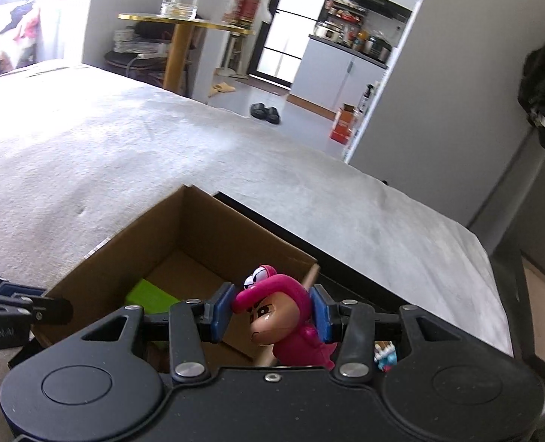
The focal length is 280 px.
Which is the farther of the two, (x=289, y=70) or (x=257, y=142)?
(x=289, y=70)

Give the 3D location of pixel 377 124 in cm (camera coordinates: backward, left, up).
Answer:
(-146.0, -60.3, 55.9)

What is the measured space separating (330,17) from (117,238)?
3.25 metres

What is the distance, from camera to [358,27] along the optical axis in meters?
2.36

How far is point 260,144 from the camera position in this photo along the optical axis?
2.163 feet

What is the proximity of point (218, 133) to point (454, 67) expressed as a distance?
1.36m

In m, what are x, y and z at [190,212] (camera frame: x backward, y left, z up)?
(-0.283, 0.086, 0.008)

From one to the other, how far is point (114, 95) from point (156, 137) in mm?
313

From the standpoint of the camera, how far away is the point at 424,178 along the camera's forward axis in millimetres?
1514

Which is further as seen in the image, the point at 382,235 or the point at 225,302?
the point at 382,235

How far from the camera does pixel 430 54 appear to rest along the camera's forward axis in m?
1.12

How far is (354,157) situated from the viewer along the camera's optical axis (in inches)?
64.17

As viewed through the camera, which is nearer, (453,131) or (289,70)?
(453,131)

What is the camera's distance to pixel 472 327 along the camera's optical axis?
0.38 m

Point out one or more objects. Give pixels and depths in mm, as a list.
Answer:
- pink figurine (284,320): 113 mm
- cardboard box (190,234): 298 mm

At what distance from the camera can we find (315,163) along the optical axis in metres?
0.67

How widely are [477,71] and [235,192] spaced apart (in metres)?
1.52

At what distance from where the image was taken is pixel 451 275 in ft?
1.58
